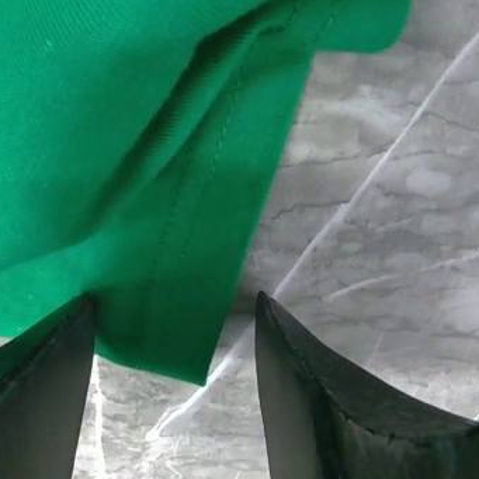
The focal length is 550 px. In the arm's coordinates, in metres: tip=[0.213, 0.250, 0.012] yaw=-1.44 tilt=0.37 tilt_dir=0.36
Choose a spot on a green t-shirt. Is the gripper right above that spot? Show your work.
Green t-shirt: pixel (195, 316)
Spot straight below the gripper: (172, 312)
Gap right in the image ≈ 0.007 m
Gap up in the image ≈ 0.000 m
Image right, in the arm's axes = (cos(yaw), sin(yaw)) = (cos(-1.44), sin(-1.44)) = (0.130, -0.991)
Image up, in the arm's axes = (-sin(yaw), cos(yaw)) = (0.991, 0.130)
Move = gap right * image right + gap up * image up = 0.007 * (0.130, -0.991) + 0.000 * (0.991, 0.130) = (0.001, -0.007) m
New position = tip + move = (0.213, 0.250) + (0.001, -0.007) = (0.214, 0.243) m
Distance to move = sqrt(0.001^2 + (-0.007)^2) = 0.007 m
Lined up (within 0.02 m)? 0.007 < 0.02, so yes
